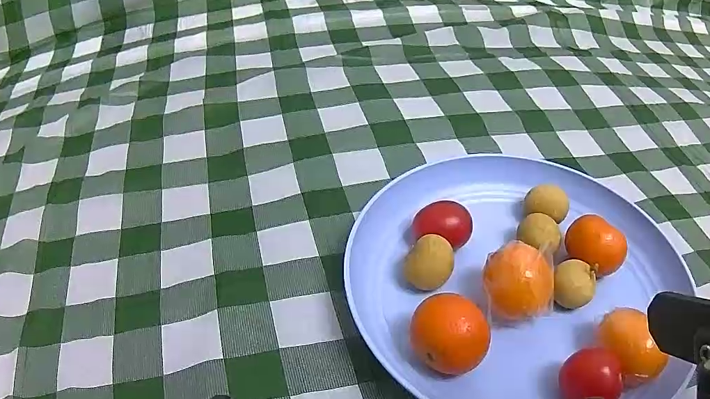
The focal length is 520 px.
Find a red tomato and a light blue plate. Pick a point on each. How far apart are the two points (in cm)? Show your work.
Red tomato: at (443, 218), depth ≈ 28.8 cm
Light blue plate: at (509, 397), depth ≈ 24.3 cm
Gap across the image ≈ 9.5 cm
Depth gap = 28.8 - 24.3 = 4.5 cm
Total distance = sqrt(gap across the image^2 + depth gap^2) = sqrt(9.5^2 + 4.5^2) = 10.5 cm
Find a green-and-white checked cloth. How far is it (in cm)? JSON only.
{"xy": [211, 26], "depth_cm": 46.9}
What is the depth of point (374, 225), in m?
0.289
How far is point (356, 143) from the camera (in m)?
0.362
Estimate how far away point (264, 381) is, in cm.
23.6
